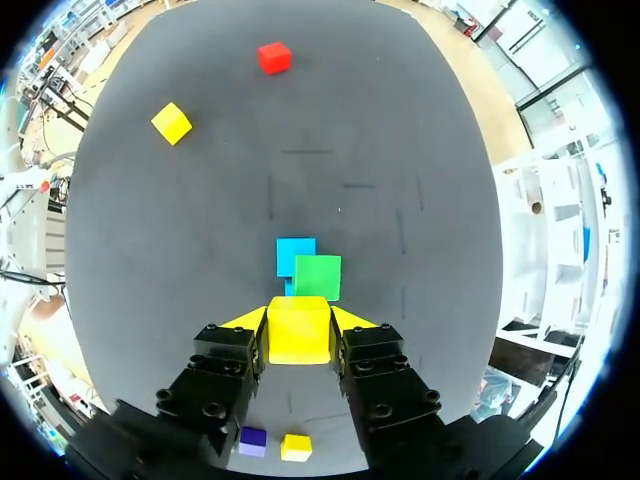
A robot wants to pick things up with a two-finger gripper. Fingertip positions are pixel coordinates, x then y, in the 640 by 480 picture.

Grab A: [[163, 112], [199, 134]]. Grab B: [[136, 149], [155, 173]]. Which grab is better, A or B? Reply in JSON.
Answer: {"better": "A", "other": "misses"}

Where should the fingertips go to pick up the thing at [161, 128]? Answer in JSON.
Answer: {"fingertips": [[156, 142], [194, 112]]}

